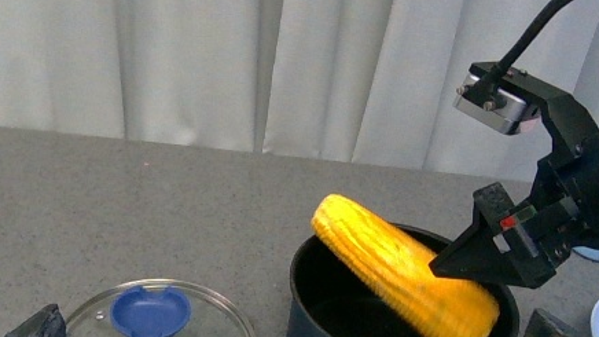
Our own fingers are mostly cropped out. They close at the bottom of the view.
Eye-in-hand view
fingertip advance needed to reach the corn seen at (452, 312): 22.0 centimeters
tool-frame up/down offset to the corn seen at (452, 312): 17.7 centimeters down
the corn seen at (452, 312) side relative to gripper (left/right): Right
